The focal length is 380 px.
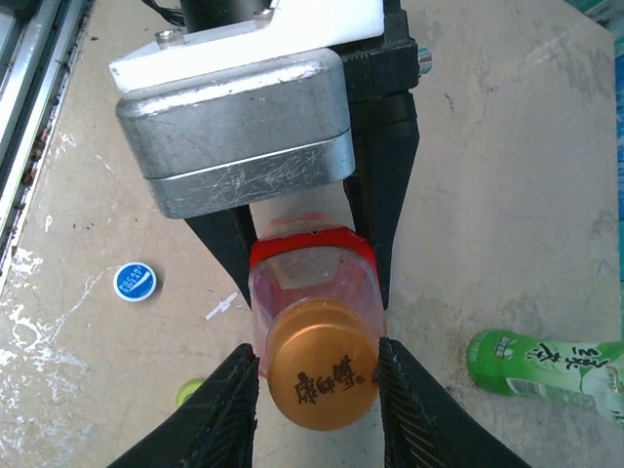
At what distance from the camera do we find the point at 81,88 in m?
0.29

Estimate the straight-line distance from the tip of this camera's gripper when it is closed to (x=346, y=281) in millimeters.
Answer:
38

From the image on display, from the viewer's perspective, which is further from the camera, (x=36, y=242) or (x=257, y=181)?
(x=36, y=242)

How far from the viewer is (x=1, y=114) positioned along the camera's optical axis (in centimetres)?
27.0

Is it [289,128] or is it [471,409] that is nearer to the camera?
[289,128]

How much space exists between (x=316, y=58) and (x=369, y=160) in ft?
0.23

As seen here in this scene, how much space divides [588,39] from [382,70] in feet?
2.38

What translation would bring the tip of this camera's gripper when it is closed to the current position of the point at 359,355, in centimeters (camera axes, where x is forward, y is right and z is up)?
(-0.1, 1.0, 0.2)

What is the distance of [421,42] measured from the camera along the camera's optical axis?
1.476ft

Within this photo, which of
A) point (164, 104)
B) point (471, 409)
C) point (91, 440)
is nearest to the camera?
point (164, 104)

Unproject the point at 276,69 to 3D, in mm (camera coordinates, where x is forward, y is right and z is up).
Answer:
(65, -6, 28)

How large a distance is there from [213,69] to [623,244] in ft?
2.27

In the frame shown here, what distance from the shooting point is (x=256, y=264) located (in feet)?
0.46

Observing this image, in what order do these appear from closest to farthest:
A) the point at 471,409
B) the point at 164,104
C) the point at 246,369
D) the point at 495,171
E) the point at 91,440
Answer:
the point at 164,104 → the point at 246,369 → the point at 91,440 → the point at 471,409 → the point at 495,171

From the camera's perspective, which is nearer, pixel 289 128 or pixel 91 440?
pixel 289 128

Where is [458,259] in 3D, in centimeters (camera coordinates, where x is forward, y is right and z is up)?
(42.6, 16.4, -3.1)

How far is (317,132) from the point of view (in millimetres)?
70

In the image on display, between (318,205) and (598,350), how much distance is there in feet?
0.86

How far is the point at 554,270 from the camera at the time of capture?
48.9 centimetres

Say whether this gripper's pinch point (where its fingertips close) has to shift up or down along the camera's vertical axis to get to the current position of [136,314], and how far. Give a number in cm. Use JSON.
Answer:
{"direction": "down", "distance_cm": 3.0}

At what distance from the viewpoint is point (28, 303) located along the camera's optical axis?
262 mm

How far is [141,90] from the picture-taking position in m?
0.07

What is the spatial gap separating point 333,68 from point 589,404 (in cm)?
35.7

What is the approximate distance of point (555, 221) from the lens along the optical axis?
50.3cm

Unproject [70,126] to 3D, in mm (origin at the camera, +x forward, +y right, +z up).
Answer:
(288, -183, 80)

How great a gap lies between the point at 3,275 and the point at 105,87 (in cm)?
15.8

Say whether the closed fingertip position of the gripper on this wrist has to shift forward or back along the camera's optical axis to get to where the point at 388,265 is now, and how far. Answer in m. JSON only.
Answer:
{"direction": "forward", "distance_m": 0.059}
